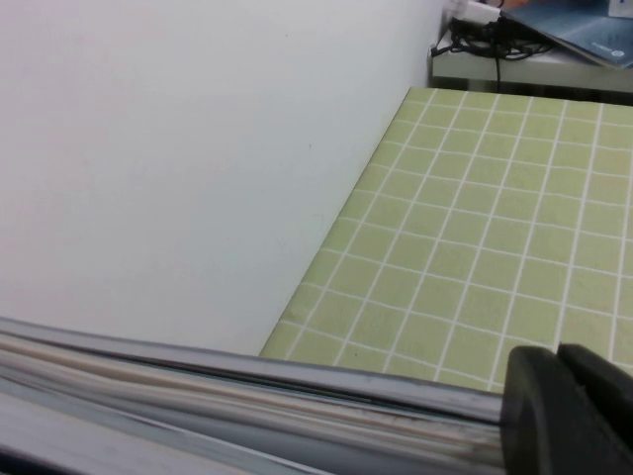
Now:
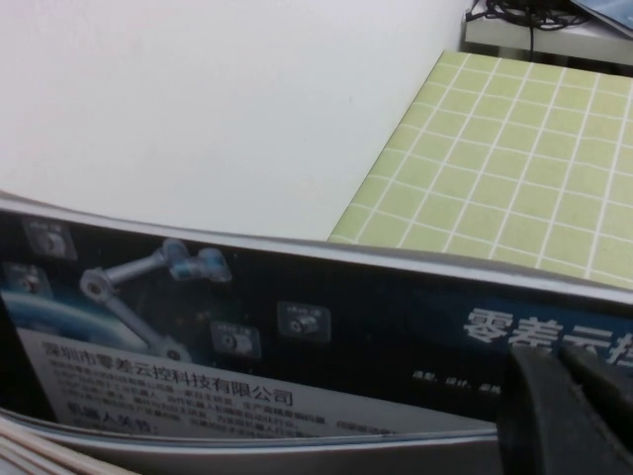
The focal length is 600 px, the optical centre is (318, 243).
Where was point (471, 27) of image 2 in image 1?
[437, 62]
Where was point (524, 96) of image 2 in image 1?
[492, 128]
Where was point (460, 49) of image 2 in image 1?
[428, 85]
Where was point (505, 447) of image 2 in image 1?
on the gripper
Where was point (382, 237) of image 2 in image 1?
[353, 283]
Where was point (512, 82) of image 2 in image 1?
[480, 115]
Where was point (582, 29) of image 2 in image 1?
[547, 56]
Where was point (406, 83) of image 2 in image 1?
[371, 124]
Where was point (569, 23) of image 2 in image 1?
[534, 51]
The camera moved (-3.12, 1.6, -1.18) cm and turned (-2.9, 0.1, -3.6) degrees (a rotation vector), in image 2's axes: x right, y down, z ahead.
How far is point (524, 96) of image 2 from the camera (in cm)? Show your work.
Match in image 1: (492, 128)
Lens distortion: small
Without the rotation = (492, 128) rotated by (2.9, -0.1, 3.6) degrees = (501, 108)
Shift in x = 501 - 524 = -23 px
Pixels from centre = 501 - 318 = 183 px
Depth = (focal length · move right - pixels from centre · move ahead) / shift = (600 · (-3.12) - 183 · (-1.18)) / (-23) = (-1872 - (-215.94)) / (-23) = -1656.06 / (-23) = 72.0 cm
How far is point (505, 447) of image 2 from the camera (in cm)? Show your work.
Match in image 1: it moves with the camera, so can't triangulate
Estimated depth ≈ 11.4 cm
